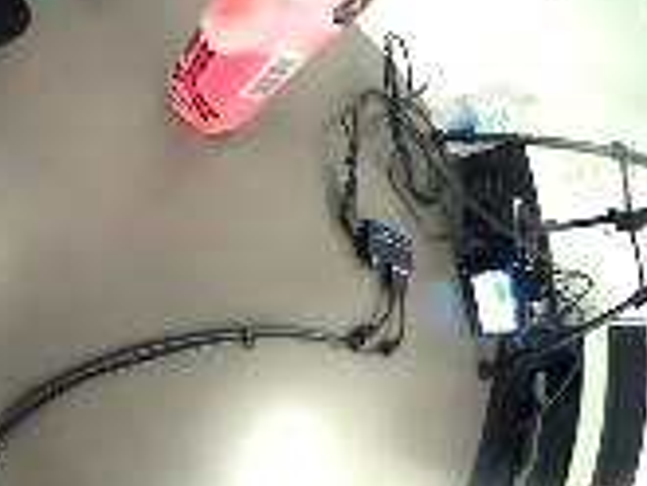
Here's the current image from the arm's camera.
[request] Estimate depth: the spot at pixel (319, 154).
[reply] 30.7 centimetres
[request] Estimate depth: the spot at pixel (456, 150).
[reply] 60.7 centimetres
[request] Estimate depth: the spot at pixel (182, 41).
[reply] 22.9 centimetres
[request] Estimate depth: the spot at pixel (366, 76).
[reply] 46.1 centimetres
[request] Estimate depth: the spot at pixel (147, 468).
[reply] 11.6 centimetres
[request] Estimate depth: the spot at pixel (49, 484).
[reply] 7.4 centimetres
